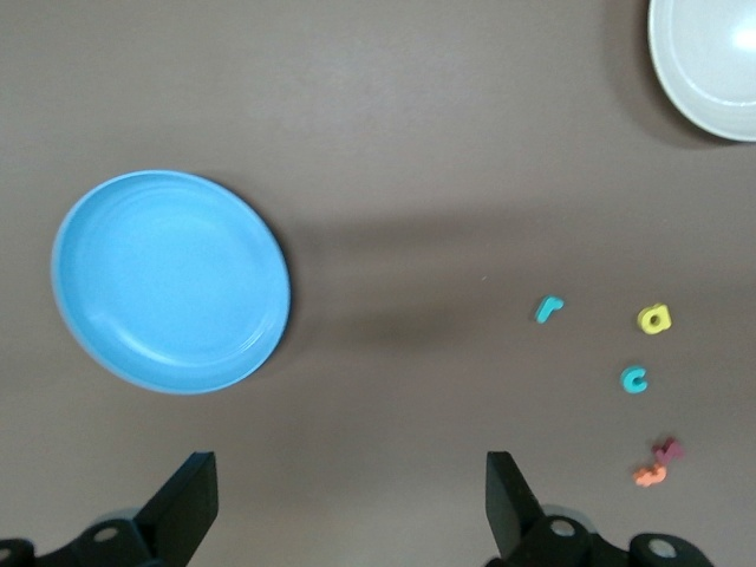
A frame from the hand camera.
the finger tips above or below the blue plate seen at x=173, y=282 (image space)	Below
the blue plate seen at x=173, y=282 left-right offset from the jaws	Left: 18 cm
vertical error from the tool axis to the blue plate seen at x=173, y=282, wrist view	Up: 5 cm
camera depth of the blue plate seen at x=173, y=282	41 cm
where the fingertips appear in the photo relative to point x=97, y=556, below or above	Above
